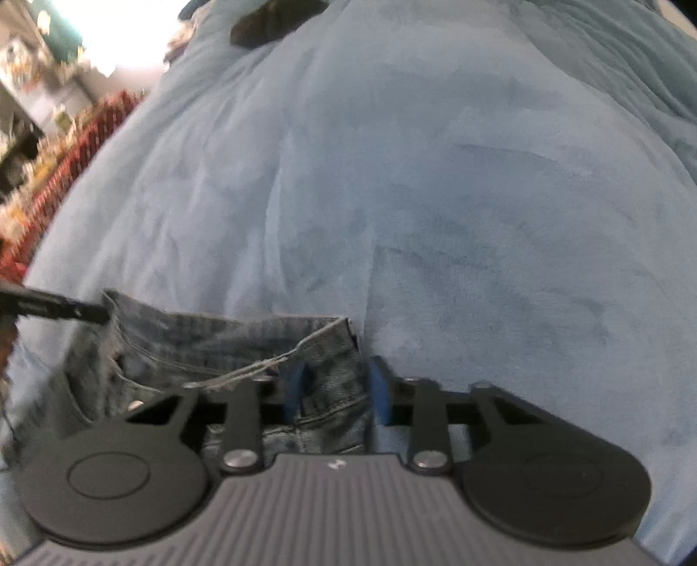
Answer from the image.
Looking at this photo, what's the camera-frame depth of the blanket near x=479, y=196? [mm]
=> 163
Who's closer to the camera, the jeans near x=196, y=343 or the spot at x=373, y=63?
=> jeans near x=196, y=343
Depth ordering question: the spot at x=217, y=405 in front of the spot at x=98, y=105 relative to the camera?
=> Yes
